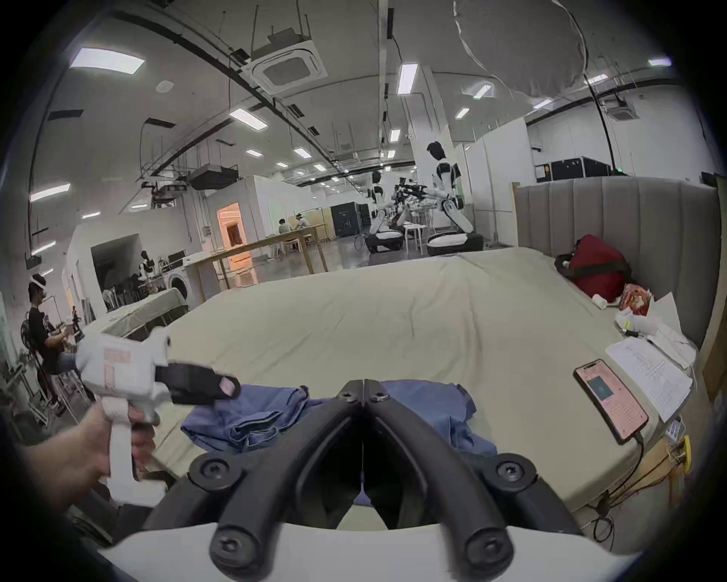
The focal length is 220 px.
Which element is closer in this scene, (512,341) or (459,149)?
(512,341)

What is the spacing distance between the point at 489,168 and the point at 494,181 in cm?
22.5

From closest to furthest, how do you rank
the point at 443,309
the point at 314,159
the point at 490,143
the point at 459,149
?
1. the point at 443,309
2. the point at 490,143
3. the point at 459,149
4. the point at 314,159

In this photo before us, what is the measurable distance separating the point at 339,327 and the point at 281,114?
543.4cm

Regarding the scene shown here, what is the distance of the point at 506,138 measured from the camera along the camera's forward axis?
1913 millimetres

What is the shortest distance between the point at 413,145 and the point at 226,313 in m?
6.206

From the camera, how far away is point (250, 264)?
22.185ft

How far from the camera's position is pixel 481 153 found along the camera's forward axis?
260.6cm

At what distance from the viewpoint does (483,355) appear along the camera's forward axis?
0.344 metres

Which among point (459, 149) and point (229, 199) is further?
point (229, 199)

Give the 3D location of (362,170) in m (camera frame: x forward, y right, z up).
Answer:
(7.588, -0.031, 4.746)

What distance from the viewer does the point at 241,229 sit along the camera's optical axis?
6.738 m

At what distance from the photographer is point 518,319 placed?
0.414 m

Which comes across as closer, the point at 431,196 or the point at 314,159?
the point at 431,196

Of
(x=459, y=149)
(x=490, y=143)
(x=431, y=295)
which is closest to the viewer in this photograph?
(x=431, y=295)

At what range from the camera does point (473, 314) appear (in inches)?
19.08

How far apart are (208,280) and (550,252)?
342.9 centimetres

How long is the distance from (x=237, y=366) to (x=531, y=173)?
3036 mm

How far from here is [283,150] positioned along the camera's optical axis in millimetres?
6966

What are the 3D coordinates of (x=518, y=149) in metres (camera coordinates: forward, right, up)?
(1.793, 1.894, 1.735)

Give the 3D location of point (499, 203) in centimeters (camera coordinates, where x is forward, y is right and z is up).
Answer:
(260.6, 201.4, 130.0)

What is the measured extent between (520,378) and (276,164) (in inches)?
379.72

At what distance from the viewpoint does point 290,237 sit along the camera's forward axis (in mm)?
1941
